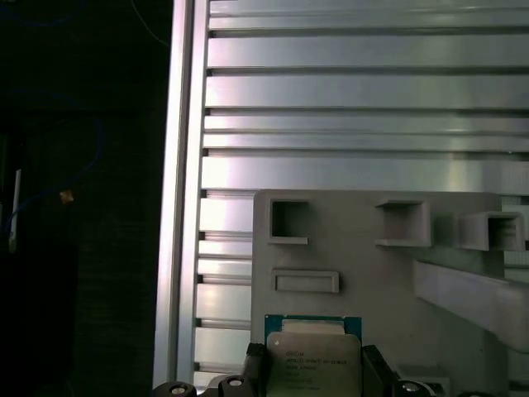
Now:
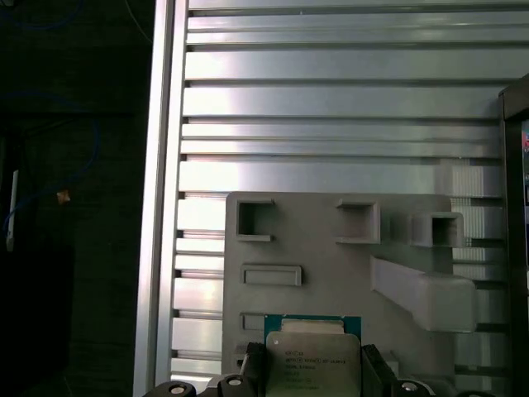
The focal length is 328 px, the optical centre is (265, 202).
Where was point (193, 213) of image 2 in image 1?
[217, 213]
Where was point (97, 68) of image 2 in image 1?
[101, 65]
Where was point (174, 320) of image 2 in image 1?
[197, 330]
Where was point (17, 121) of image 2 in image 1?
[20, 120]
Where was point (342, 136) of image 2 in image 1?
[380, 129]
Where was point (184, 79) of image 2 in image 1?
[206, 67]
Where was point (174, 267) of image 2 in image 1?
[197, 272]
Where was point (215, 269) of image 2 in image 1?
[241, 274]
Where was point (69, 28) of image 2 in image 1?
[73, 24]
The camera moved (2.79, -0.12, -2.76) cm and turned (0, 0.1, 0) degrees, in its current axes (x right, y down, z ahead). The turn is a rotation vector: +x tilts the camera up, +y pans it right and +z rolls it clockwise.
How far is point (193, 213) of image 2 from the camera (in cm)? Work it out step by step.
In image 1: (217, 213)
Lens distortion: small
Corrected for the turn = (217, 213) rotated by (0, -0.1, 0) degrees = (216, 213)
Disparity in x = 216 - 193 = 23 px
Pixels from centre = 216 - 265 = -49 px
Depth = (focal length * move right - pixels from centre * move ahead) / disparity = (328 * 2.79 - (-49) * (-2.76)) / 23 = (915.12 - 135.24) / 23 = 779.88 / 23 = 33.9 cm
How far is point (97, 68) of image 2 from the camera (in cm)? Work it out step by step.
In image 1: (101, 65)
Lens distortion: small
Corrected for the turn = (101, 65) rotated by (0, -0.1, 0) degrees = (100, 65)
Disparity in x = 100 - 97 = 3 px, too small to triangulate
Depth ~ 123.2 cm
